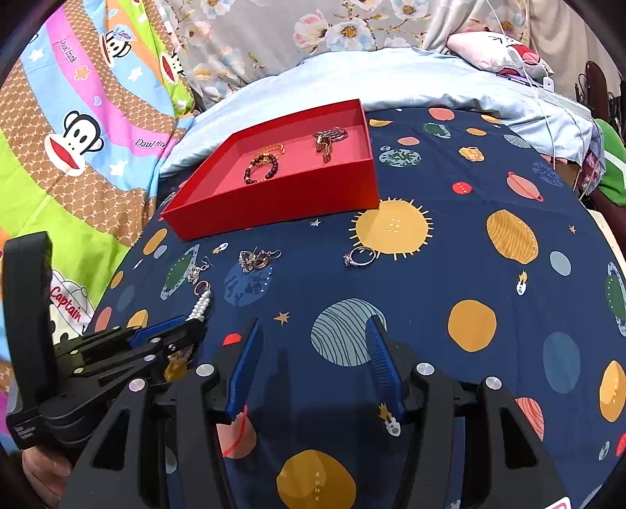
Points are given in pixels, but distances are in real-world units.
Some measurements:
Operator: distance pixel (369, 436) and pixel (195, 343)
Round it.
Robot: About 15 centimetres, straight-line.
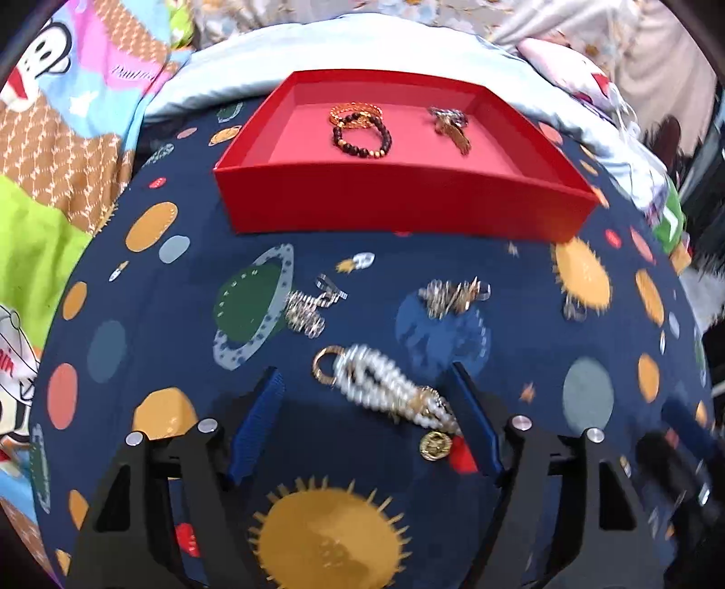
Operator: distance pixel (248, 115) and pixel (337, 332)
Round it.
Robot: About 31 centimetres, straight-line.
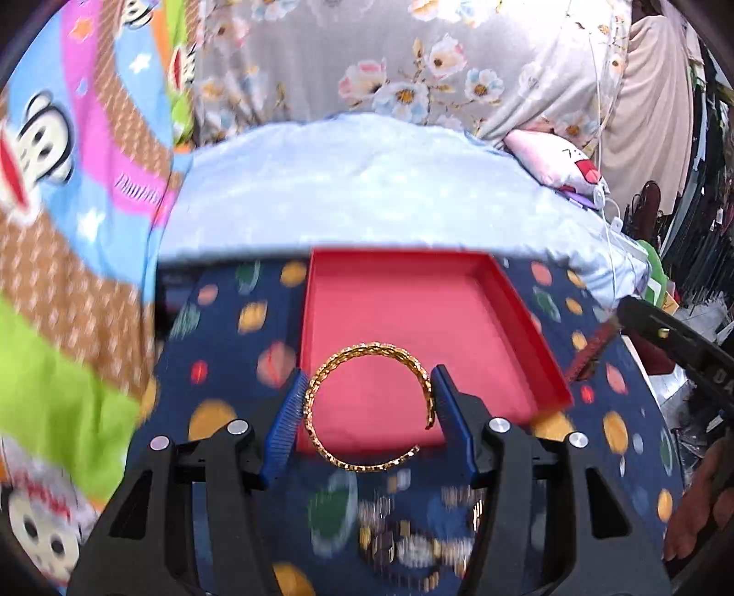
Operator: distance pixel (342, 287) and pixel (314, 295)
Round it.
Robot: About 4 centimetres, straight-line.
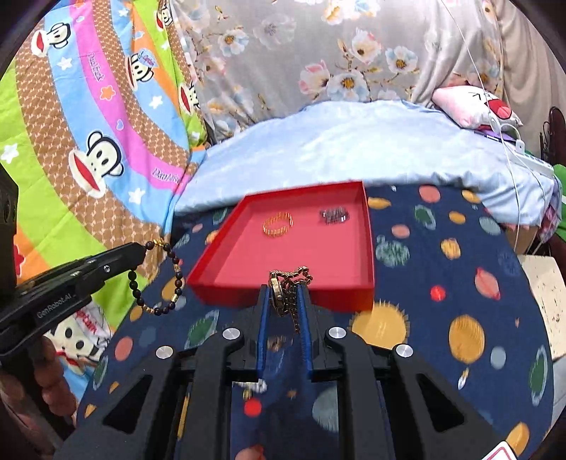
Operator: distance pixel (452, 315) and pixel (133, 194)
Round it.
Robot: About 77 centimetres, straight-line.
